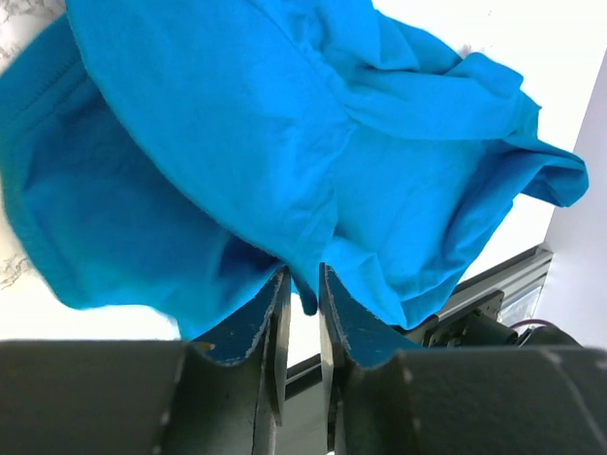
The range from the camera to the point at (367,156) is 31 cm.
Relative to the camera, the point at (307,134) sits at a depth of 24 cm.
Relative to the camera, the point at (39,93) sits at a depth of 16 cm.
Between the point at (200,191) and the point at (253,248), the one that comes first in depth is the point at (200,191).
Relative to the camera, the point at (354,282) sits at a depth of 32 cm.
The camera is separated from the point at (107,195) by 20 cm.
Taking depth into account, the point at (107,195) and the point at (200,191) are 5 cm apart.
